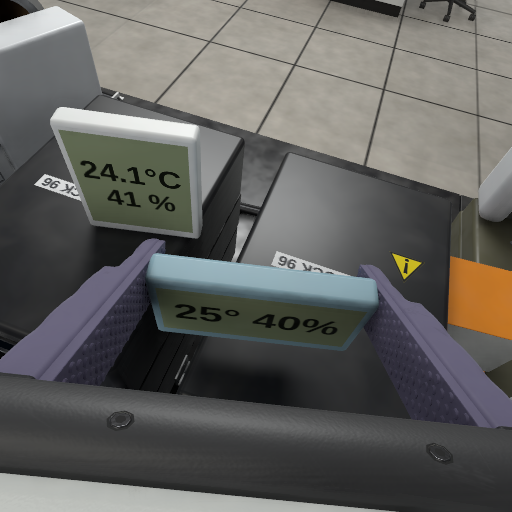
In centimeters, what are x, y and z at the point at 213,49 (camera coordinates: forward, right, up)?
(250.8, -28.2, 136.9)

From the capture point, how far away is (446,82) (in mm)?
2563

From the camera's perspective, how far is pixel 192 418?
0.070m

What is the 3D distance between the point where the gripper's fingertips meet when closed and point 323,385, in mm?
89

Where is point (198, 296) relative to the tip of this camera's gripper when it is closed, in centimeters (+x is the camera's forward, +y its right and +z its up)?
(-3.8, -2.8, -0.9)

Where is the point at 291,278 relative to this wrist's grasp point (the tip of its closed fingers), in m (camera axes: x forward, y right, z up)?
(-0.038, 0.013, -0.001)

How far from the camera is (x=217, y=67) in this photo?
93.98 inches

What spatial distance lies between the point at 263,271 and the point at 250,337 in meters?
0.049

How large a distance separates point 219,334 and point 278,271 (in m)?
0.055

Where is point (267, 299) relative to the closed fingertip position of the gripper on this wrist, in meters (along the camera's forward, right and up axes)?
(-0.040, 0.003, -0.010)

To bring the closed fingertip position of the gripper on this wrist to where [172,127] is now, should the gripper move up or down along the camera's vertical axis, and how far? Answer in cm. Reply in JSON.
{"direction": "up", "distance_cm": 8.4}

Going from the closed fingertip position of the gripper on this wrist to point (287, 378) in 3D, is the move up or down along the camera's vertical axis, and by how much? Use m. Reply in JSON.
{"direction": "down", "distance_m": 0.068}

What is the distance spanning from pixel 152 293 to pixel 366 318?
0.099 metres

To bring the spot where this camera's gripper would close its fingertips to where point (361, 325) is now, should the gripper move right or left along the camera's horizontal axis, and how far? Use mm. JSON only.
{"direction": "right", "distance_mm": 48}

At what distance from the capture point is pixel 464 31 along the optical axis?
3057mm

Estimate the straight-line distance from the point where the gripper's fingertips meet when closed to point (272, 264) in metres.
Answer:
0.080

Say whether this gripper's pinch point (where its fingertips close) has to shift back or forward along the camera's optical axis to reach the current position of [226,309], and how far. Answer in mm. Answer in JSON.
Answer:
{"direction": "back", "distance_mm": 30}

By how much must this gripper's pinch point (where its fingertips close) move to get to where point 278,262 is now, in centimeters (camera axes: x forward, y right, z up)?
(8.1, 1.5, 0.4)

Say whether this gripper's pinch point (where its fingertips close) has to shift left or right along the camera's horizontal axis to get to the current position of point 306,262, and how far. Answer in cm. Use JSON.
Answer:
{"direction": "right", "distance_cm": 3.6}

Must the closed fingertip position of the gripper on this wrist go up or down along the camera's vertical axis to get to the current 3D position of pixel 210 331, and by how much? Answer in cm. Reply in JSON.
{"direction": "down", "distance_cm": 3.1}
